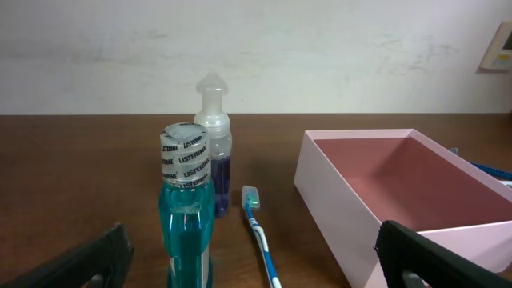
- end effector approach offset of the toothbrush near (x=250, y=191): 0.229 m
- the mouthwash bottle near (x=187, y=194) left/right of gripper: left
- the toothbrush near (x=250, y=191) horizontal offset from tool tip: left: 0.010 m
- the mouthwash bottle near (x=187, y=194) observed depth: 0.166 m
